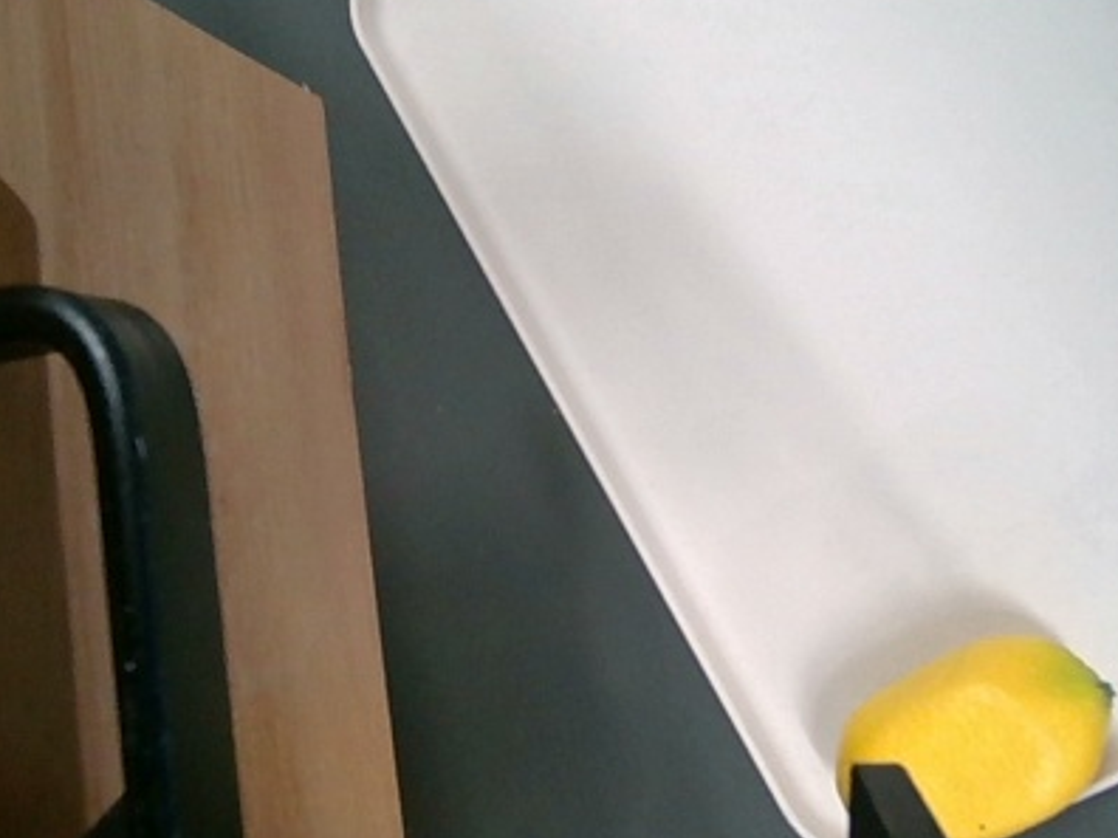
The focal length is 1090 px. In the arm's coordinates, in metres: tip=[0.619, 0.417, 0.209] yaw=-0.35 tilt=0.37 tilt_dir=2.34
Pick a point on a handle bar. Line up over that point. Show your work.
Handle bar: at (159, 636)
Going straight down, the gripper lands at: (780, 582)
Offset right in the image ≈ -0.024 m
Offset up in the image ≈ 0.027 m (measured in the arm's xy plane; from this camera angle, the point appears below the landing spot)
Image right, in the arm's axes = (cos(yaw), sin(yaw)) = (cos(-0.35), sin(-0.35)) = (0.939, -0.343)
Image up, in the arm's axes = (-sin(yaw), cos(yaw)) = (0.343, 0.939)
Move = offset right × image right + offset up × image up = -0.024 × (0.939, -0.343) + 0.027 × (0.343, 0.939) = (-0.013, 0.034) m
Target = tip + move = (0.619, 0.417) + (-0.013, 0.034) = (0.606, 0.451) m
Length of the move = √((-0.013)² + 0.034²) = 0.036 m
Lined up before moving (within 0.02 m)? 0.036 ≥ 0.02, so no
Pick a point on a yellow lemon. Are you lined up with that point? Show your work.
Yellow lemon: at (975, 740)
Going straight down, the gripper lands at: (780, 582)
Offset right in the image ≈ 0.061 m
Offset up in the image ≈ -0.038 m
Image right, in the arm's axes = (cos(yaw), sin(yaw)) = (cos(-0.35), sin(-0.35)) = (0.939, -0.343)
Image up, in the arm's axes = (-sin(yaw), cos(yaw)) = (0.343, 0.939)
Move = offset right × image right + offset up × image up = 0.061 × (0.939, -0.343) + (-0.038) × (0.343, 0.939) = (0.044, -0.057) m
Target = tip + move = (0.619, 0.417) + (0.044, -0.057) = (0.663, 0.360) m
Length of the move = √(0.044² + (-0.057)²) = 0.072 m
Lined up (within 0.02 m)? 0.072 ≥ 0.02, so no
